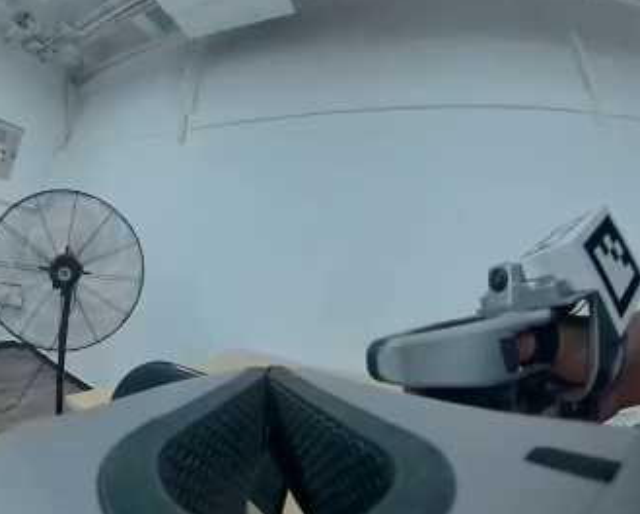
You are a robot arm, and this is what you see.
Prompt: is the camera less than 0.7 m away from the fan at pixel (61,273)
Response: No.

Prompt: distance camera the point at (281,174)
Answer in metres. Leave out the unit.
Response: 1.69

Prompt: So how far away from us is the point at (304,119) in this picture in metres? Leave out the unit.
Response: 1.70

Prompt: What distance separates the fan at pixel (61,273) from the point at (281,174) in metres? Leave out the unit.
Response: 1.29

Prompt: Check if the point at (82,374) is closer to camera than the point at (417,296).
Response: No.

